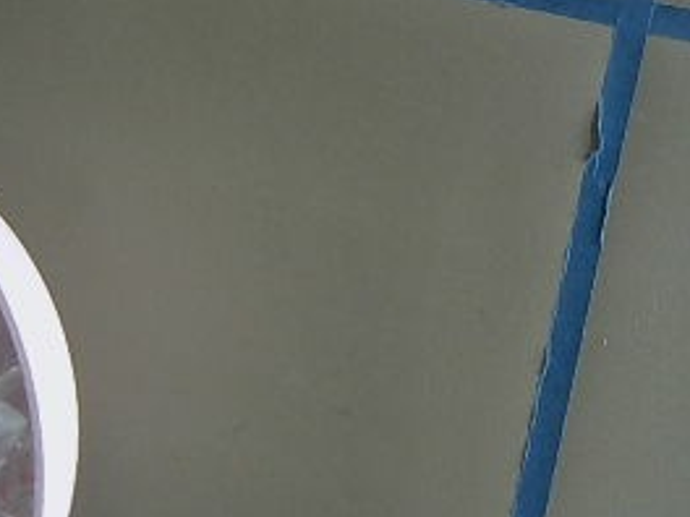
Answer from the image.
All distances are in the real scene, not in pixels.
<question>need distance point (568, 210) to point (199, 278)</question>
<answer>11.7 centimeters.</answer>
<question>How far does point (254, 22) lie from the point of view of this shot?</question>
<answer>38.1 centimeters.</answer>
<question>Checking: how far is point (254, 22) from point (11, 66)?</question>
<answer>7.9 centimeters.</answer>
<question>Between point (103, 152) and point (84, 340), what's the distance?</question>
<answer>5.9 centimeters.</answer>
<question>What's the z-distance of point (11, 66) from the camera?</question>
<answer>39.4 centimeters.</answer>
<question>Tell me how far into the scene point (84, 340) sits, measured from the camera.</question>
<answer>39.7 centimeters.</answer>
